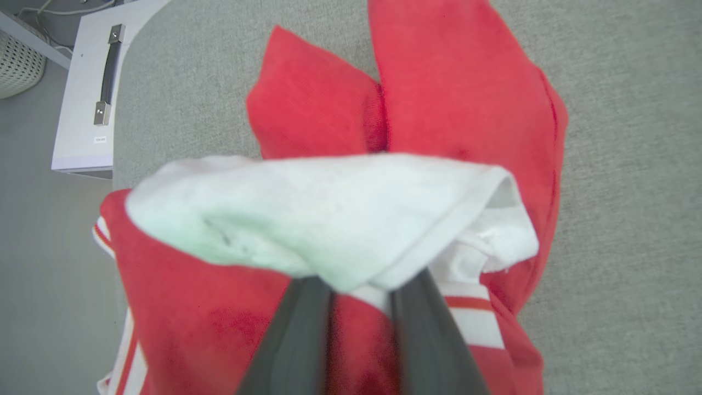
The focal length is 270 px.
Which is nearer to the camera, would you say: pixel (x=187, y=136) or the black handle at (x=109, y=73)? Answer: pixel (x=187, y=136)
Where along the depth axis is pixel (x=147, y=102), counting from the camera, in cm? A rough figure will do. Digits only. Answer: 21
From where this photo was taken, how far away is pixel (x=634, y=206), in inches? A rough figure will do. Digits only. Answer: 5
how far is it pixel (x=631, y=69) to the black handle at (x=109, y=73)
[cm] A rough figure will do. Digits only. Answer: 69
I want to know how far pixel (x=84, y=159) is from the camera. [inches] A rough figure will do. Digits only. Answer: 18
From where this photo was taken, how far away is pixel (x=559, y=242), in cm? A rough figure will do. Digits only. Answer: 12
